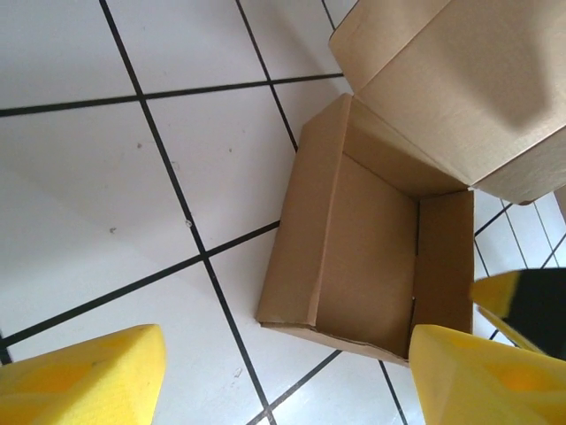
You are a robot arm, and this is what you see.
Tell me the distance between the camera and the spot at pixel (x=295, y=73). Answer in m. No need to be exact. Number only. 0.28
So is the spot at pixel (x=126, y=192) further from the camera than 0.098 m, would you say? yes
What is the depth value of the spot at pixel (x=361, y=73) in m? No need to be exact. Number only. 0.22
Check whether the spot at pixel (x=173, y=213) lies at a greater depth than the spot at pixel (x=405, y=340). no
Camera-to-spot at pixel (x=42, y=294) range in m? No need to be exact. Number only. 0.16
How far back from the lens is the spot at pixel (x=270, y=342) in m? No need to be exact. Number only. 0.22
The spot at pixel (x=361, y=73) is how far from the spot at pixel (x=173, y=213) in m? No need to be exact. Number only. 0.14
Let me check the distance from the spot at pixel (x=126, y=192) to the spot at pixel (x=405, y=340). Answer in m. No need to be exact. Number only. 0.24
